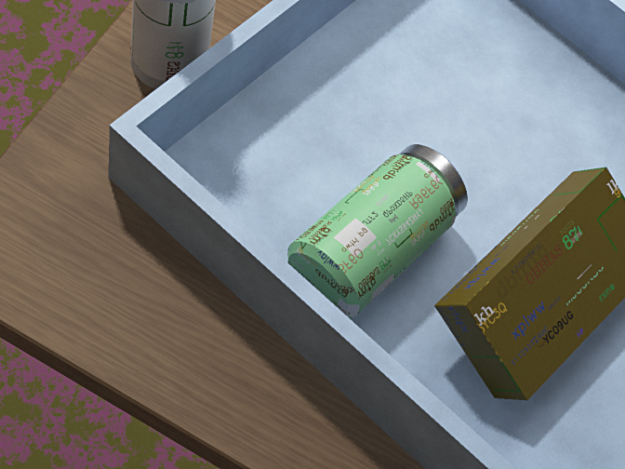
distance camera the jar seen at (379, 228)
Measure in centimeters. Digits only. -> 105.0
The box seen at (549, 284) — depth, in centimeters? Digits only. -> 105.8
Pixel (478, 297) is it farther from camera than pixel (327, 71)? -> No.
How far from the camera would you say pixel (216, 290) is, in centimeters? Digits only. -> 109.0
Estimate how far from the lens pixel (568, 244) is. Measure in centimeters. Digits only. -> 106.9
What is the Euclidean distance between the jar seen at (379, 228) and the box seen at (549, 284), in centimeters? Digits only. -> 13.2
Compute the norm of the vector from pixel (568, 244) to pixel (437, 145). Measure in centimeters. Digits only. -> 16.1
What is the depth value of pixel (437, 145), in centimeters? Digits only. -> 117.8
